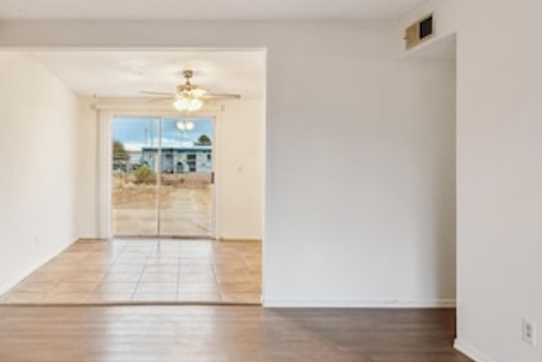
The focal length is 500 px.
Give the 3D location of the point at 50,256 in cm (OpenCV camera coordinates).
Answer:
(-280, 97, 628)

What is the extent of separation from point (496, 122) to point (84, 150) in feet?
22.6

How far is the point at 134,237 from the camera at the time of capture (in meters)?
8.35

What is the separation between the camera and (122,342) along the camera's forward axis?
3298 millimetres

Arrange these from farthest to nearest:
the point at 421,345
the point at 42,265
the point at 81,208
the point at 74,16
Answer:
the point at 81,208, the point at 42,265, the point at 74,16, the point at 421,345

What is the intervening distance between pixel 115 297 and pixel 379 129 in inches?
107

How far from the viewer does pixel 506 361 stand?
278 centimetres

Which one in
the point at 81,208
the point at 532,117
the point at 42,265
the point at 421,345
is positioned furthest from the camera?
the point at 81,208

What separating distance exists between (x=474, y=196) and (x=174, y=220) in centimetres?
618

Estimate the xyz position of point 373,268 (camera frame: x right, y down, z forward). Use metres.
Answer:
(0.86, 0.74, 4.17)

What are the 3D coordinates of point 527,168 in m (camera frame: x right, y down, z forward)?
(1.36, -0.06, 2.63)

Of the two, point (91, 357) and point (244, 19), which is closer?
point (91, 357)

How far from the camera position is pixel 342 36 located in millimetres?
4153

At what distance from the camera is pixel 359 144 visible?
417 centimetres

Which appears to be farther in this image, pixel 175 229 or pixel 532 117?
pixel 175 229

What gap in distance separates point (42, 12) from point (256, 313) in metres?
2.87

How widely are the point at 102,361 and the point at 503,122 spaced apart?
2746mm

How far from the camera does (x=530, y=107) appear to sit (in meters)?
2.60

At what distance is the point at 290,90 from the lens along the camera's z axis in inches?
163

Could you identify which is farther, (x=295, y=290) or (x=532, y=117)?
(x=295, y=290)

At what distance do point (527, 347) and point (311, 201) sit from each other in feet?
6.49

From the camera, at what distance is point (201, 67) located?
5.72 meters

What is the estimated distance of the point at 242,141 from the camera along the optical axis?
8.49 m
